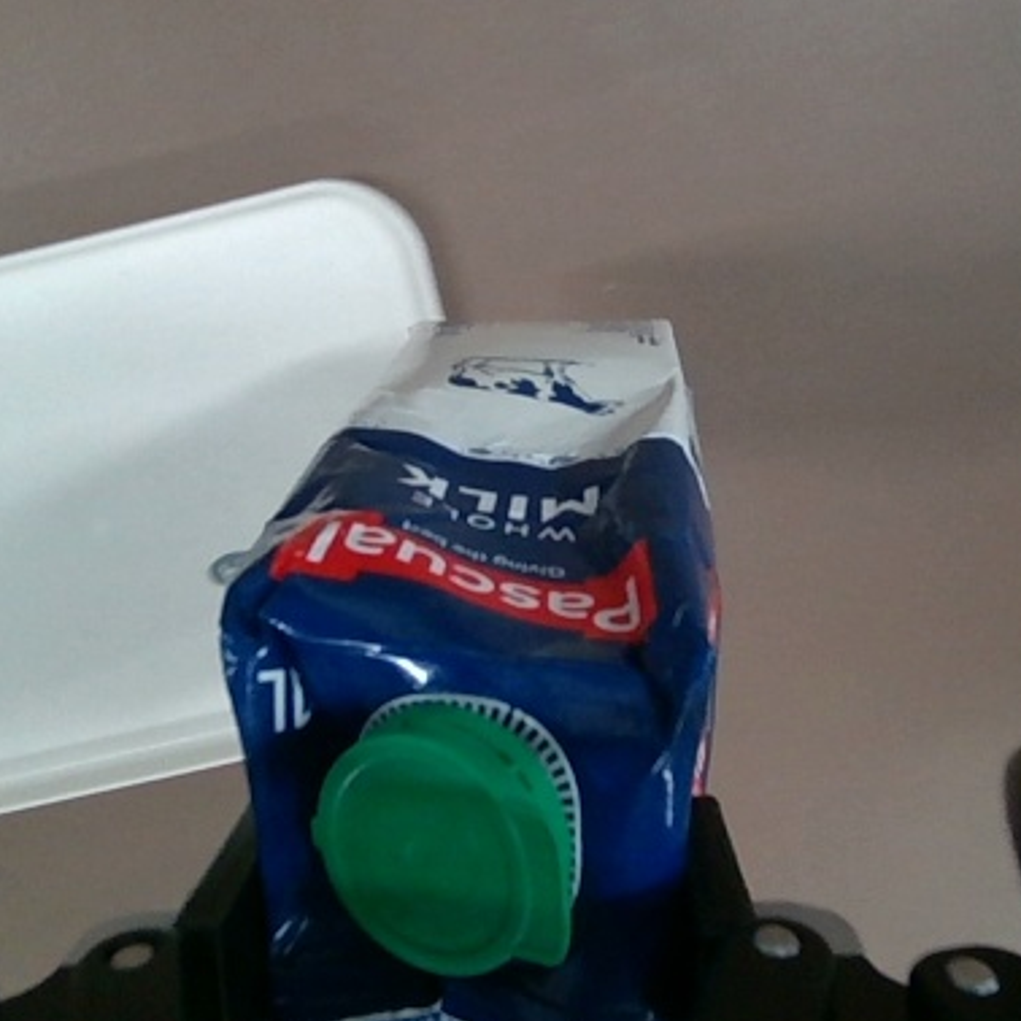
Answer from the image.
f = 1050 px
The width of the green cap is 3.0 centimeters.
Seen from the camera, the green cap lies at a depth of 11.9 centimeters.
